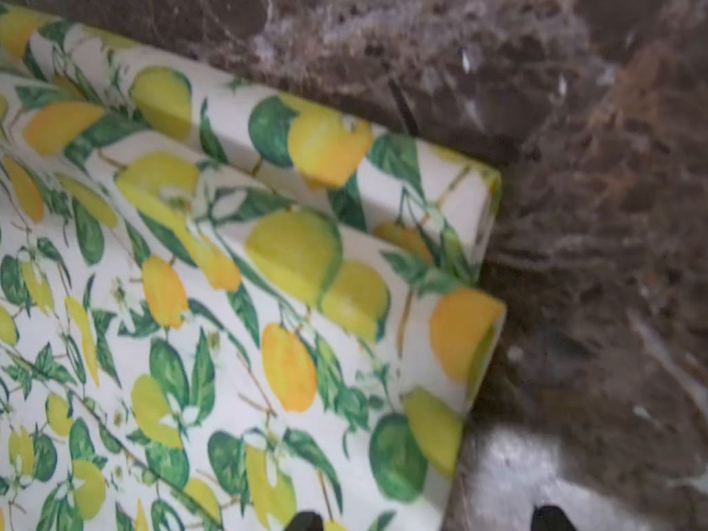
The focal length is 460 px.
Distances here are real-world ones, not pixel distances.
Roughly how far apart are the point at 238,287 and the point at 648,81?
0.339ft

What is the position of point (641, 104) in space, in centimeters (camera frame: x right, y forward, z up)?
(5.5, 8.0, 2.9)

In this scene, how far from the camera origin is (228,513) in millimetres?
152

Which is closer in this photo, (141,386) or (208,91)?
(208,91)

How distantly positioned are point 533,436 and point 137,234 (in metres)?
0.125

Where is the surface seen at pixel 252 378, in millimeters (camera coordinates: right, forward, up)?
(-27, 137, -30)

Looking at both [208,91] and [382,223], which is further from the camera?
[208,91]

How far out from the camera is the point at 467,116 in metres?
0.101

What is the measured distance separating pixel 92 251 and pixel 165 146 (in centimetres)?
6.7

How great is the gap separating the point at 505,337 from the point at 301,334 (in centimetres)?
5.0

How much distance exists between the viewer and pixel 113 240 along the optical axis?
166 mm

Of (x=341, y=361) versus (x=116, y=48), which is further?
(x=116, y=48)

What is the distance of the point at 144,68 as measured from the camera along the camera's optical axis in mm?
144

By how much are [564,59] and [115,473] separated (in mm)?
204

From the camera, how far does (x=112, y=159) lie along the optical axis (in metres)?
0.131

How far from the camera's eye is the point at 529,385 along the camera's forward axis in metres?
0.102

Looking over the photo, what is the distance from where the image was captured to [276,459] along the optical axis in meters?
0.136

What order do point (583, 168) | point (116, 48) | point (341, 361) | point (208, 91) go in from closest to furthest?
1. point (583, 168)
2. point (341, 361)
3. point (208, 91)
4. point (116, 48)

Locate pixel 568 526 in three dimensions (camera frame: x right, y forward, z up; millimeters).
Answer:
(39, 78, -45)

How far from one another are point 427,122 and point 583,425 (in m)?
0.075

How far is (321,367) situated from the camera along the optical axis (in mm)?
117

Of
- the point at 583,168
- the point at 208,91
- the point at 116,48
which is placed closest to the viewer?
the point at 583,168

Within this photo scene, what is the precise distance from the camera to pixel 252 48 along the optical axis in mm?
133
